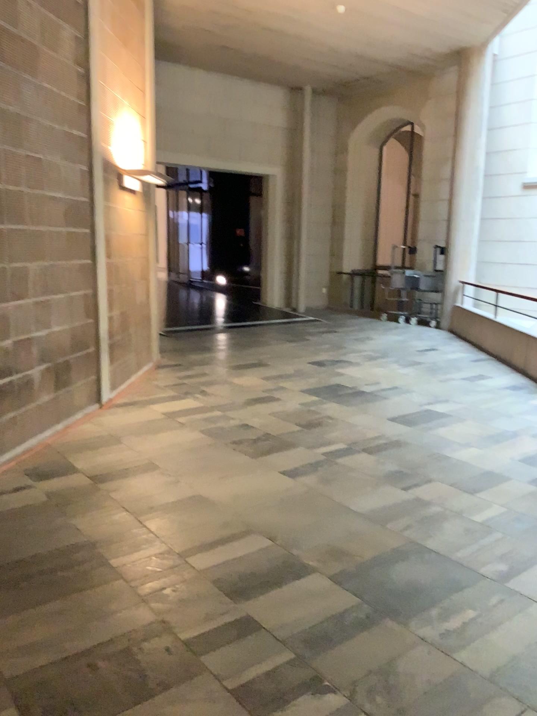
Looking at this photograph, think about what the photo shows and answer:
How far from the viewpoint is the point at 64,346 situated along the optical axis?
476 centimetres

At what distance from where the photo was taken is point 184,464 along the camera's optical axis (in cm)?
409

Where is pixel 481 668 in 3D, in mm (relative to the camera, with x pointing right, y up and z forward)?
(767, -1133, 2168)

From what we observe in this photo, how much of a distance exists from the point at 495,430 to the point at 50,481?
341 centimetres

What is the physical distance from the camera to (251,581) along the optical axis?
268 cm

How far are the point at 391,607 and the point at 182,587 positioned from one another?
0.91m

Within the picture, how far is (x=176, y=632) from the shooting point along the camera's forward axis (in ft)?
7.65

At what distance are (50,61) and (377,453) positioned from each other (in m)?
3.70

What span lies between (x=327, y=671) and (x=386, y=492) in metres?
1.66

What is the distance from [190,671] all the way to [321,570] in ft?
2.81

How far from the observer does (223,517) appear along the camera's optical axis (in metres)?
3.31

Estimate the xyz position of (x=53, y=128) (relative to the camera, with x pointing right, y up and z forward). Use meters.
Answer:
(-1.59, 1.67, 4.40)

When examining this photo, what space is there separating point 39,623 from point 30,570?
426 millimetres

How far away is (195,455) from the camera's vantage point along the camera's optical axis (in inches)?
167

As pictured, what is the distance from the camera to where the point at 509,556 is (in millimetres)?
2930

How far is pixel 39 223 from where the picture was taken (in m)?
4.27

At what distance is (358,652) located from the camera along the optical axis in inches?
87.9

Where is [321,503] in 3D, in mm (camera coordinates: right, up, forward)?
(306, -867, 3514)

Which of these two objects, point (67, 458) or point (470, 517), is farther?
point (67, 458)
